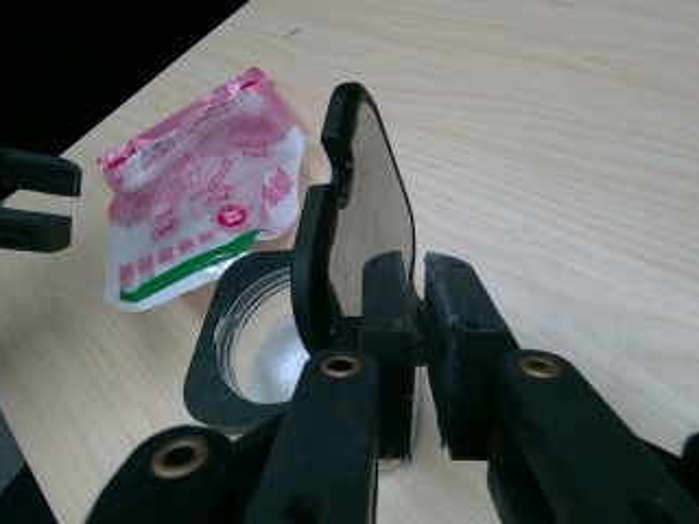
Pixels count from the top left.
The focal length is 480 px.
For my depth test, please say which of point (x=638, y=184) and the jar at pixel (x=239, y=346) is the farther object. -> point (x=638, y=184)
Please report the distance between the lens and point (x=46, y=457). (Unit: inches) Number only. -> 11.2
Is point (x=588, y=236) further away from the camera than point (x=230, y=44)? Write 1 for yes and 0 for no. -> 0
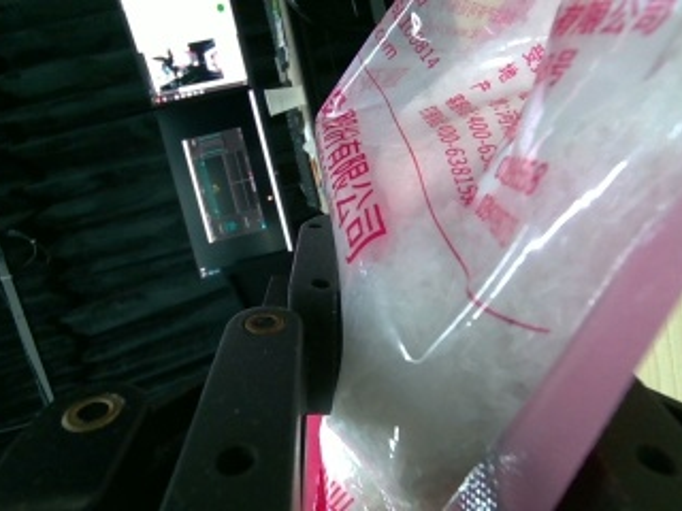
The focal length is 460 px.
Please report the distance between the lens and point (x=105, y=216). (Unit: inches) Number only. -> 92.8
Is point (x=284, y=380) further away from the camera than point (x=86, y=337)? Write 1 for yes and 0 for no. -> 0
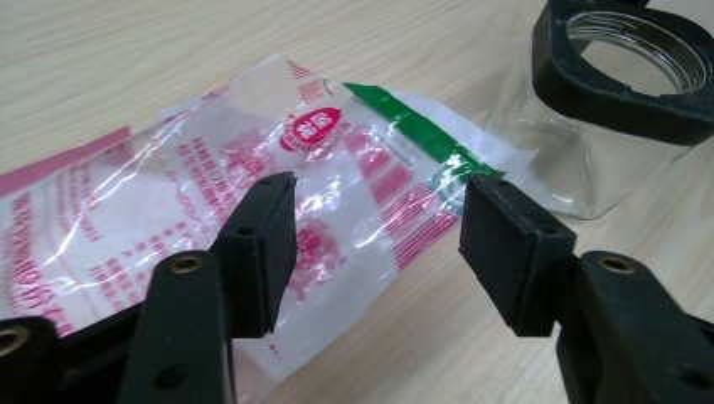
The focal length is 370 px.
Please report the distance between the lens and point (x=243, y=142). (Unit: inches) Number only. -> 6.0
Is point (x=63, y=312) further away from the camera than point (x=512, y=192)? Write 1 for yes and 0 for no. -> 1
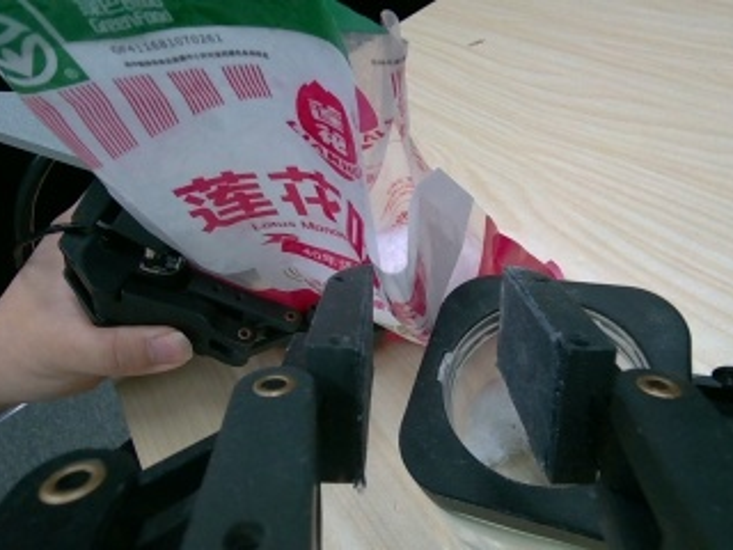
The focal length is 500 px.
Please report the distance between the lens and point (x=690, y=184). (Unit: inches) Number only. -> 10.5
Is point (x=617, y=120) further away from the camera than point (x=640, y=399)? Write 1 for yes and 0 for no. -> 1
